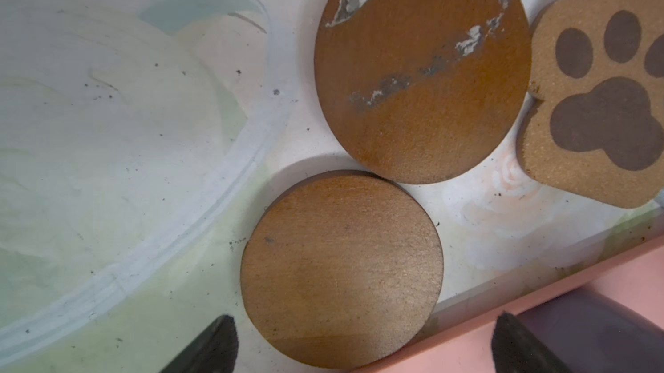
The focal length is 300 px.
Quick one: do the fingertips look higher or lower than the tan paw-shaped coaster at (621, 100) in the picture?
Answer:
Lower
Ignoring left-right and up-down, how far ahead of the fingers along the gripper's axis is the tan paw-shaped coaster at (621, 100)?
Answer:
Approximately 103 mm
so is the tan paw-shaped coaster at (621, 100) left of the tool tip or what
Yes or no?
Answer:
No
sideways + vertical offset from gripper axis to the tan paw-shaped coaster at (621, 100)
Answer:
Right: 142 mm, then up: 42 mm
